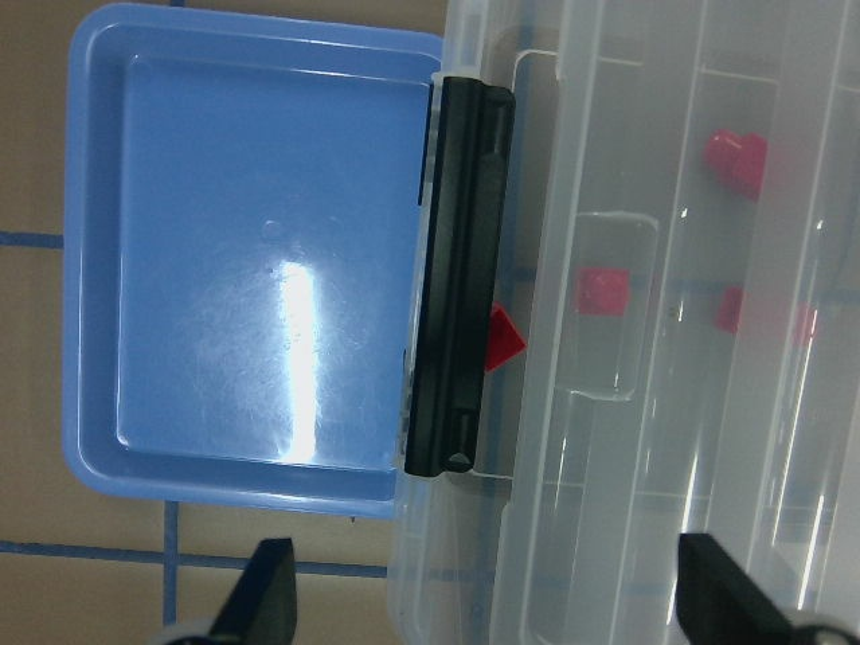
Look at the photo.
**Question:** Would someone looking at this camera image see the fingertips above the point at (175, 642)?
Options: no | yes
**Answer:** yes

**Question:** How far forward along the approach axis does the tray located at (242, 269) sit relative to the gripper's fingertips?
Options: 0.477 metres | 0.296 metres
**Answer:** 0.296 metres

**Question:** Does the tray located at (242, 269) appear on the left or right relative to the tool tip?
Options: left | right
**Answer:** left

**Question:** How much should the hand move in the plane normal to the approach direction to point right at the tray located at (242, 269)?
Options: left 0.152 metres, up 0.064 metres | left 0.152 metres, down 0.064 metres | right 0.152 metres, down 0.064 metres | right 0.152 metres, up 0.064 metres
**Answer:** left 0.152 metres, up 0.064 metres

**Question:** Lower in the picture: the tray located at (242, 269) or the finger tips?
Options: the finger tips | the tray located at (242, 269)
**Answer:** the finger tips

